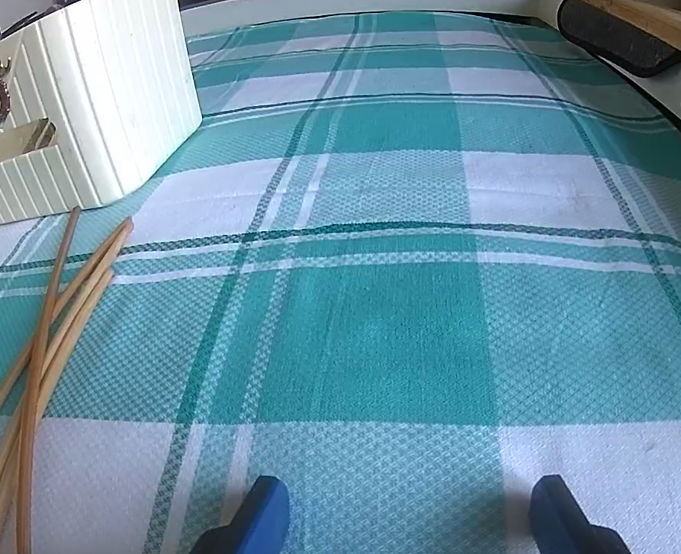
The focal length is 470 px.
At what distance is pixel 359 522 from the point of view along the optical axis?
0.109 m

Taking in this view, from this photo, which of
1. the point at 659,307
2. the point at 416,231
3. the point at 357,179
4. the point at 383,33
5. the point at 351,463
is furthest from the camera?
the point at 383,33

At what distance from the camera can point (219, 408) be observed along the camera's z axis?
0.468 feet

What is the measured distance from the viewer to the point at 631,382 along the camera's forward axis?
128mm

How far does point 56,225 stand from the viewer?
0.852ft

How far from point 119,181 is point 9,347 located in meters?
0.117

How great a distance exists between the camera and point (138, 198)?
0.863 feet

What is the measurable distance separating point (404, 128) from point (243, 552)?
0.255 meters

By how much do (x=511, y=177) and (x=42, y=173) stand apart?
276 mm

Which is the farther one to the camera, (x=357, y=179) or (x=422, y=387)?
(x=357, y=179)

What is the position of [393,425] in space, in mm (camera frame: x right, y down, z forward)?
(15, 43, 130)

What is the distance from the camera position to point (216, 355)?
0.523 ft

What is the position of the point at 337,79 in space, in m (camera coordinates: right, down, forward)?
(-0.007, -0.168, 0.376)

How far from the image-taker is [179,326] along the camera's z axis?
0.174m

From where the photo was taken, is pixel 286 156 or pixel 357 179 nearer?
pixel 357 179

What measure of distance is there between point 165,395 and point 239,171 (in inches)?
5.97

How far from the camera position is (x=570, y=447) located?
11.5 cm

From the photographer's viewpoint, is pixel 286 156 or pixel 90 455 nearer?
pixel 90 455

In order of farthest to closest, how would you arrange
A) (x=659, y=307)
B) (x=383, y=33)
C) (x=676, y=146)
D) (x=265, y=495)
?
(x=383, y=33) > (x=676, y=146) > (x=659, y=307) > (x=265, y=495)

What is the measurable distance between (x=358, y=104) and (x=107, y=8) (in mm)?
184

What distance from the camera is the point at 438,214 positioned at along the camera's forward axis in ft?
0.679

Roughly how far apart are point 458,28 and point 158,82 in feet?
1.315

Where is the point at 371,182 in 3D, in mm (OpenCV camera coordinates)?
(14, -48, 234)
